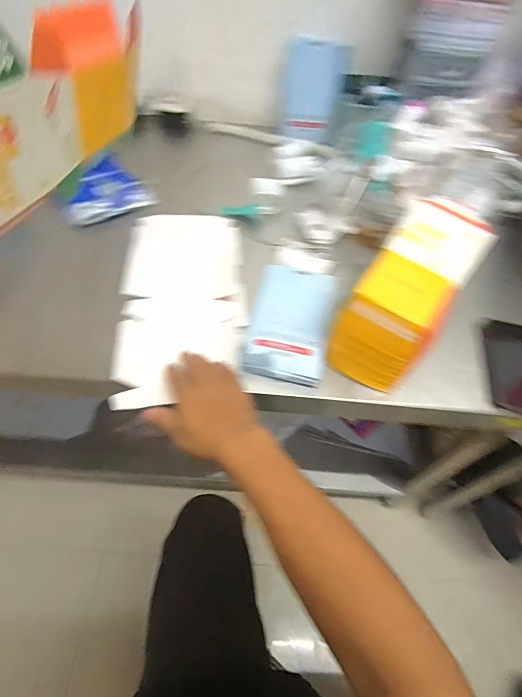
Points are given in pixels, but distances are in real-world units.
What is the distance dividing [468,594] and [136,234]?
1.311m

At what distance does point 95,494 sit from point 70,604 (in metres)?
0.275

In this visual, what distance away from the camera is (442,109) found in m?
0.634

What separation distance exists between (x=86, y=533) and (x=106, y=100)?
1067 mm

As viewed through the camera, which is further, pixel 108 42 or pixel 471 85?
pixel 471 85

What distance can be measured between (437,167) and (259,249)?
0.319m

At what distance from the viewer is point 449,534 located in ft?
3.610

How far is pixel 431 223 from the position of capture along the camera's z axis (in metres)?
0.504

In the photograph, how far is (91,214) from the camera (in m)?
0.687

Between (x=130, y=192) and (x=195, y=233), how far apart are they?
0.179m

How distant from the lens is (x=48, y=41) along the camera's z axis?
32.7 centimetres

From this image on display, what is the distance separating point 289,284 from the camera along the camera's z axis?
60.0cm

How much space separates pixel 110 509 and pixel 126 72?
105.5 centimetres

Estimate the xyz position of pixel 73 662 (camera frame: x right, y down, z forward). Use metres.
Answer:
(-0.474, 0.792, 0.933)

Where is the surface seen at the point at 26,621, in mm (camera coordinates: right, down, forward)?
(-602, 703, 951)

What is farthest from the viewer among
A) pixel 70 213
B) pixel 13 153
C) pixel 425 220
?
pixel 70 213

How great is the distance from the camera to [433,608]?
1.129m

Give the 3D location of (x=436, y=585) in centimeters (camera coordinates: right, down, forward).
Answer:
(53.2, 71.8, 112.3)

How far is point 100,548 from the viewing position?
1044 mm

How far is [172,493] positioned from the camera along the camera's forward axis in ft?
3.657

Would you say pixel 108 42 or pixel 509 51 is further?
pixel 509 51

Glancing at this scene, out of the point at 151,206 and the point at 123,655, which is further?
the point at 123,655

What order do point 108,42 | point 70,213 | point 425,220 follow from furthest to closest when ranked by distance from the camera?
point 70,213
point 425,220
point 108,42
